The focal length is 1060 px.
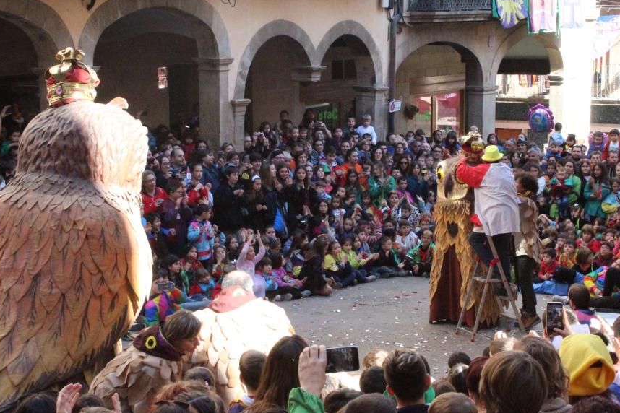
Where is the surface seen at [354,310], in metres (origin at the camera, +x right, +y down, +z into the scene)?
(0.47, 1.11, 11.35)

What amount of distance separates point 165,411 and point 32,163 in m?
2.39

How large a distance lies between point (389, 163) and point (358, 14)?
4.98 m

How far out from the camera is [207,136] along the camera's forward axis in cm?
1714

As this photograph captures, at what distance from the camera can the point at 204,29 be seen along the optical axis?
54.5ft

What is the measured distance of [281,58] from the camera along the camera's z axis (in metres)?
21.3

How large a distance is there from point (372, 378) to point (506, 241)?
4831mm

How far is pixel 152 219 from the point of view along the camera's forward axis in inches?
437

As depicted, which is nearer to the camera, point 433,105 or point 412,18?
point 412,18

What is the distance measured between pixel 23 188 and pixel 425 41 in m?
17.3

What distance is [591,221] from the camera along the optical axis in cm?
1532

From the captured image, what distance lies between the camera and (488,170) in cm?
948

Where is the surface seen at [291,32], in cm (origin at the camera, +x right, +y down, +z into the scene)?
(-32, -300, 1832)

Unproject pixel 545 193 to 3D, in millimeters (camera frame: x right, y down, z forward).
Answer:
(3461, -196, 15612)

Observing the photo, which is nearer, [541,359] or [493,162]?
[541,359]

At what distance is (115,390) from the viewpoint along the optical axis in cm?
522

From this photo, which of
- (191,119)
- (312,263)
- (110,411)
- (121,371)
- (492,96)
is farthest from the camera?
(492,96)

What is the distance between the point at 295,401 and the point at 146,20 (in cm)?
1425

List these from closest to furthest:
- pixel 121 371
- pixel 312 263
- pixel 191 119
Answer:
pixel 121 371
pixel 312 263
pixel 191 119

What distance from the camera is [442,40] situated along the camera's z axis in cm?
2267

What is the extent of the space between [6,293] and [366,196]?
33.0 feet

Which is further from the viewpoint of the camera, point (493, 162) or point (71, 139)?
point (493, 162)

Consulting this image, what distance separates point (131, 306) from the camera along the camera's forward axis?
5514mm
